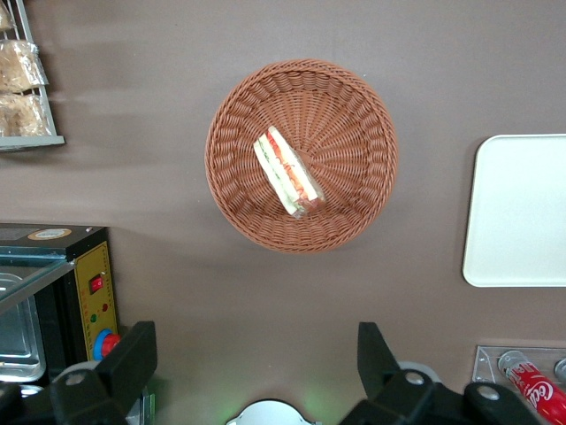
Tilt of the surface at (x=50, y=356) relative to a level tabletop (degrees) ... 12°
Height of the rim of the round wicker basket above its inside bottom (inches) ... 2 inches
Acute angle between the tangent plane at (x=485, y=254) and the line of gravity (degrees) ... 90°
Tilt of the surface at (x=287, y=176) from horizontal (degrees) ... 40°
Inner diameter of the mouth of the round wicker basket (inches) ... 11 inches
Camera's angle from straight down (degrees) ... 14°
